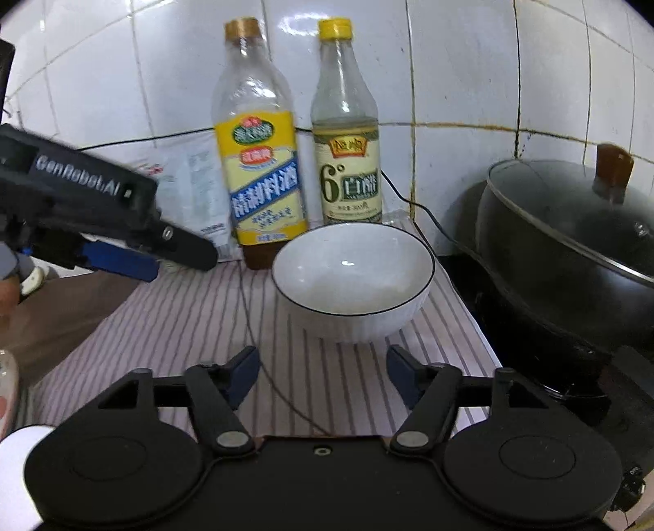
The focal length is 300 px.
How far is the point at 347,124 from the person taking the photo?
0.248 m

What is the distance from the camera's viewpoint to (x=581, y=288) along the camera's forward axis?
0.491 feet

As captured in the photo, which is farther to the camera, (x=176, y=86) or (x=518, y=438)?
(x=176, y=86)

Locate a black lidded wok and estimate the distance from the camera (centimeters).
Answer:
(572,253), 14.6 centimeters

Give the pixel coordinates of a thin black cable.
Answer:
(434,220)

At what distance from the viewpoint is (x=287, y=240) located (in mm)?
308

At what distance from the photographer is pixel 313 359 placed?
224 millimetres

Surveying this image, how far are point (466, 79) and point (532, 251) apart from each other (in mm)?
241

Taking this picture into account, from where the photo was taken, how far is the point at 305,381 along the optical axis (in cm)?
20.8

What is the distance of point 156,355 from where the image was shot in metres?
0.236

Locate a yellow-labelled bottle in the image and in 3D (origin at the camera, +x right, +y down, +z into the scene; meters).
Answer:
(262,163), at (-0.056, -0.110, 0.259)

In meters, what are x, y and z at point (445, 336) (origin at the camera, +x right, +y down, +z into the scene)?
(0.097, 0.041, 0.226)

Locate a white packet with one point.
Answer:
(192, 192)

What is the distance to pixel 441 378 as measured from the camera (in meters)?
0.085

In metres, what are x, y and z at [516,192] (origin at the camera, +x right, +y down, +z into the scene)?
(0.174, -0.083, 0.225)

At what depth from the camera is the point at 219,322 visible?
0.870 feet

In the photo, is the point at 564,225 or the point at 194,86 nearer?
the point at 564,225

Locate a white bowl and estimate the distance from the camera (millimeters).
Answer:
[354,282], 260 millimeters

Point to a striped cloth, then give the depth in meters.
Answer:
(172, 327), 0.264 meters

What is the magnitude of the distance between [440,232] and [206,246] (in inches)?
12.96

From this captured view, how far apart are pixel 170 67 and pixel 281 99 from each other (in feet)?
0.491

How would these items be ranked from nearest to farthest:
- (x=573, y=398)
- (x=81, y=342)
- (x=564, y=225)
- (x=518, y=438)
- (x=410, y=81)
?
(x=518, y=438) < (x=573, y=398) < (x=564, y=225) < (x=81, y=342) < (x=410, y=81)

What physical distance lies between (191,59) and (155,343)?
29.8cm
